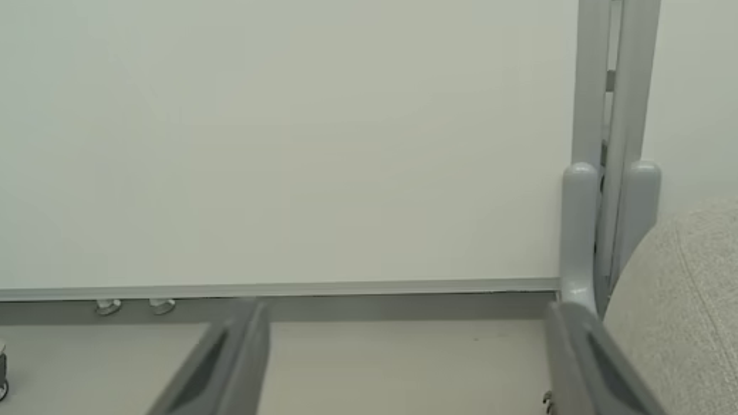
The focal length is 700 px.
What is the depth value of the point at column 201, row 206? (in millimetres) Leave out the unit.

890

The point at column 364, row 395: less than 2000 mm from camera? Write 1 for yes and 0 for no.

1

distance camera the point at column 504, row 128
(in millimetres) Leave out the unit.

793

